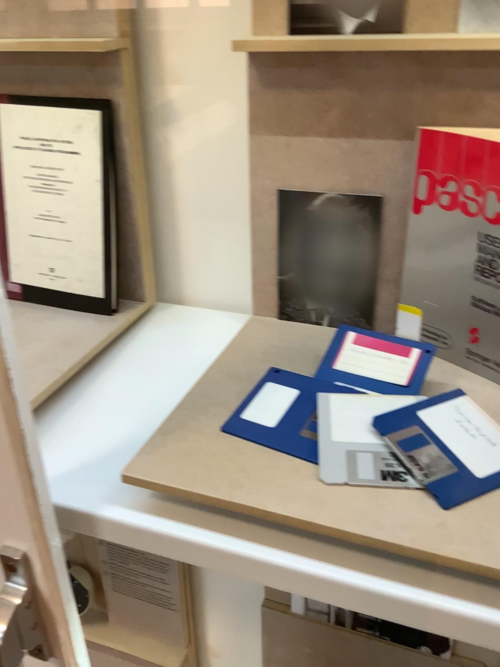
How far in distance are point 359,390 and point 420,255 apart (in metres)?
0.15

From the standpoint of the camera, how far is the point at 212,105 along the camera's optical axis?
0.69m

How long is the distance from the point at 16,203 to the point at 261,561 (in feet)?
1.64

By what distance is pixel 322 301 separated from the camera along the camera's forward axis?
2.29 ft

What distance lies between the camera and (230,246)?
0.77m

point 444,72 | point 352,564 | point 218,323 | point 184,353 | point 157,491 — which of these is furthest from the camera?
point 218,323

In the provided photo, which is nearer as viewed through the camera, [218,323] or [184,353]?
[184,353]

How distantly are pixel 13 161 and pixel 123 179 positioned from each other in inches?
5.3

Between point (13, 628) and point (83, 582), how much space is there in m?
0.64

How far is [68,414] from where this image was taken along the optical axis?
0.62 m

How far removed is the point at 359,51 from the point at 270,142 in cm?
12

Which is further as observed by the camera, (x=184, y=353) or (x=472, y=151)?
(x=184, y=353)

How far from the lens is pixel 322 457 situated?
0.50m

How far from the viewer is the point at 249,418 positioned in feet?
1.81

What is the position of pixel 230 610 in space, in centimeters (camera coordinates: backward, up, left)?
(-111, -46, 3)

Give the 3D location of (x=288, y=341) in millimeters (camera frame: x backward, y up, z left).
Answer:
(-684, -8, -40)

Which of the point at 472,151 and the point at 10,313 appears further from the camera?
the point at 10,313

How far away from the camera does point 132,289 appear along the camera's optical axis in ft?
2.51

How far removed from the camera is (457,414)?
0.53m

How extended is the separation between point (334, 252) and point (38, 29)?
389 mm

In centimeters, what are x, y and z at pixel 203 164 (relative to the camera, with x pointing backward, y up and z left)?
(-73, 19, 5)

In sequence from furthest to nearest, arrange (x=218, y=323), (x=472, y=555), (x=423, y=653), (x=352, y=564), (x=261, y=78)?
(x=423, y=653)
(x=218, y=323)
(x=261, y=78)
(x=352, y=564)
(x=472, y=555)

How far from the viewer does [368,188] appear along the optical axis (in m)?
0.63
